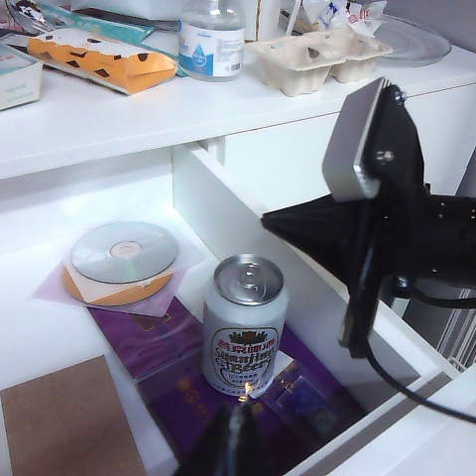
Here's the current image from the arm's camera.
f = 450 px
- Which way does the silver disc travel if it's shoved inward, toward the photo's middle, left or right?
- right
- If one sentence says the silver disc is not left of centre and another says the silver disc is not right of centre, which sentence is wrong, the second or the first?
- the first
- After the wrist spins the camera 360 degrees about its viewing axis, where does the orange packet near [102, 59] appear, right or left?
- left
- Which image direction, left or right, takes a centred tool toward the orange packet near [102, 59]?
- left
- If the photo were read like a map with north at the top, which of the silver disc or the orange packet near [102, 59] would be further south?
- the silver disc
- If the goal is to get the egg carton near [316, 56] nearer the photo's vertical midline, should I tap its right or left side?
- right
